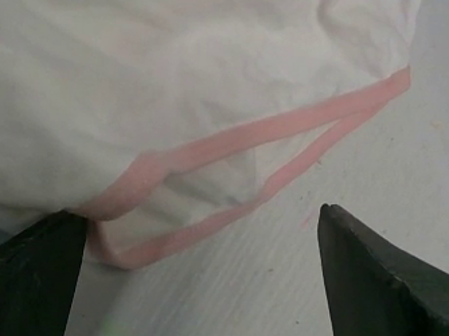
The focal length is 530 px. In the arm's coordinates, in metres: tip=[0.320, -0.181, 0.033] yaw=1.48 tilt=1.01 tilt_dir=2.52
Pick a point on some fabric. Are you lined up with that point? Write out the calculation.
Fabric: at (170, 53)
Spot straight below the gripper: (159, 201)
Gap right in the image ~ 0.001 m
Gap up in the image ~ 0.046 m
Image right, in the arm's axes = (cos(yaw), sin(yaw)) = (cos(1.48), sin(1.48)) = (0.091, 0.996)
Image up, in the arm's axes = (-sin(yaw), cos(yaw)) = (-0.996, 0.091)
Move = gap right * image right + gap up * image up = 0.001 * (0.091, 0.996) + 0.046 * (-0.996, 0.091) = (-0.046, 0.005) m
New position = tip + move = (0.320, -0.181) + (-0.046, 0.005) = (0.274, -0.176) m
Distance to move = sqrt((-0.046)**2 + 0.005**2) = 0.046 m
Lined up (within 0.02 m)? 0.046 >= 0.02, so no
